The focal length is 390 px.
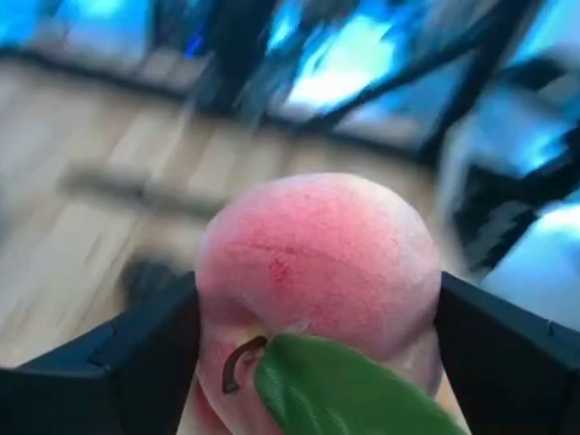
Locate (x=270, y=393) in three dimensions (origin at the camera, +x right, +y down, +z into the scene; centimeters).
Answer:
(-0.4, 3.6, 8.0)

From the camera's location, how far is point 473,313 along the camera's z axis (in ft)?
0.274

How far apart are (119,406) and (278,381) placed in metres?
0.031

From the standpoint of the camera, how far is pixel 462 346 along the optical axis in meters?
0.088

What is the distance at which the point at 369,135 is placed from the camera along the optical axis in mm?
713

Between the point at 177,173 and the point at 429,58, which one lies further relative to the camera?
the point at 429,58

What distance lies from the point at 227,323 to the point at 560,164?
78.7 centimetres

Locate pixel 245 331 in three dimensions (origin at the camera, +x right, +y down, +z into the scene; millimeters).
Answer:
(-10, 26, 89)

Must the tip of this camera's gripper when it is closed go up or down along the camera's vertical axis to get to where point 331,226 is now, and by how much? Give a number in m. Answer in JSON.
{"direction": "up", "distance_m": 0.018}

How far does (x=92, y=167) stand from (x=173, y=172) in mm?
100

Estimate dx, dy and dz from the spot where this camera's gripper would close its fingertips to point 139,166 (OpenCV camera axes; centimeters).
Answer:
(-21.1, -8.9, 41.3)

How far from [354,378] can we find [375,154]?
0.642 meters

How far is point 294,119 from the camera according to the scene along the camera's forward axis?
2.225ft

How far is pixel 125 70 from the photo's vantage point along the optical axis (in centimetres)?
69.1

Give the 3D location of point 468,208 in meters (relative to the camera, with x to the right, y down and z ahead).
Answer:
(0.331, -0.017, 0.728)

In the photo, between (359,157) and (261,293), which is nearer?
(261,293)

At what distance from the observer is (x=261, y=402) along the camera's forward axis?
0.277 ft

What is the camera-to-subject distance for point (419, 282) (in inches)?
3.49

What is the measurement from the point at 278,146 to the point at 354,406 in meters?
0.596

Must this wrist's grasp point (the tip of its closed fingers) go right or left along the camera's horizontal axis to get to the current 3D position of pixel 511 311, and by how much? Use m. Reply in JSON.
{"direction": "right", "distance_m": 0.037}

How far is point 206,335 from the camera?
9.4 cm

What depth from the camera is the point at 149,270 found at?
32.7cm

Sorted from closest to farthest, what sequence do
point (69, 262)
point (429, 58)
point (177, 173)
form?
point (69, 262) < point (177, 173) < point (429, 58)

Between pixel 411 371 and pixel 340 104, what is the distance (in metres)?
0.612

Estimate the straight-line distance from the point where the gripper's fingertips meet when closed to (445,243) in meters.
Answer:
0.488

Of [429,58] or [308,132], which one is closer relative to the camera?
[429,58]

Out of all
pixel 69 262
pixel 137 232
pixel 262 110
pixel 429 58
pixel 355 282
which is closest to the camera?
pixel 355 282
